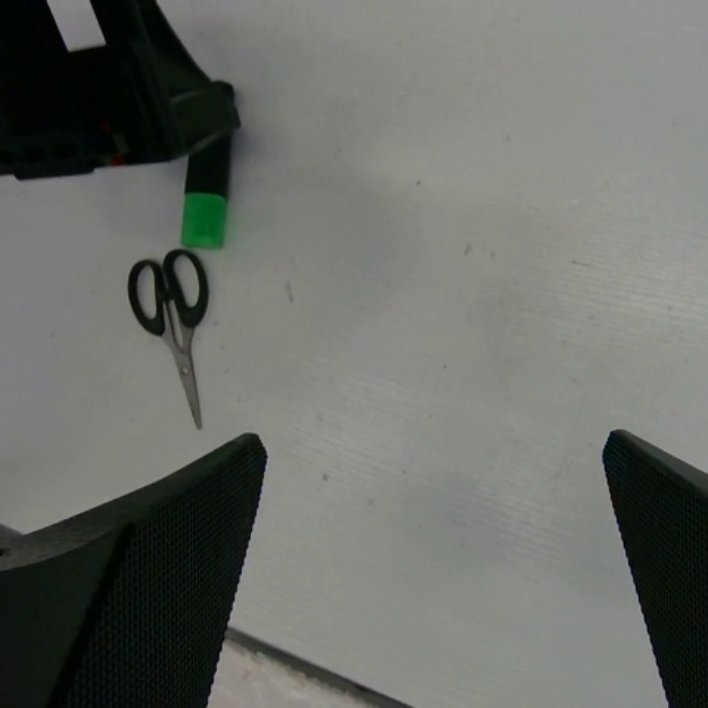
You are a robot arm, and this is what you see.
If the green cap at pixel 207,210 were knocked straight sideways toward the farther of the photo's left and right edges, which edge would it head for, left or right?
right
Viewing the camera frame through a mirror by mistake, on which side of the gripper would the green cap at pixel 207,210 seem to be, left or right?
right
